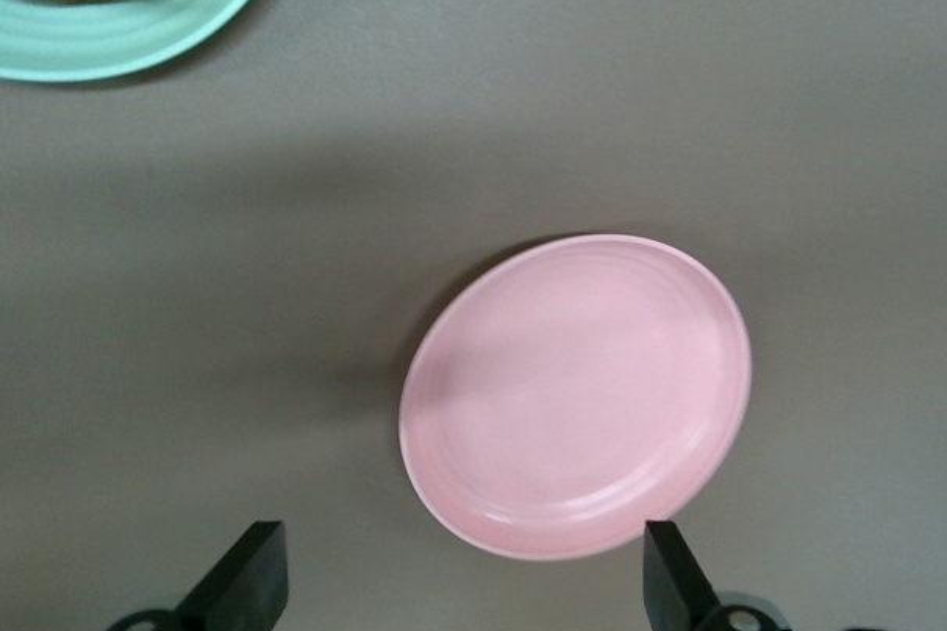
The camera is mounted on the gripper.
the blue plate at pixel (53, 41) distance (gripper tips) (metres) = 0.231
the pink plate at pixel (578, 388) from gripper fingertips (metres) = 0.189
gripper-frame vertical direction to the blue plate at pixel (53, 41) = up
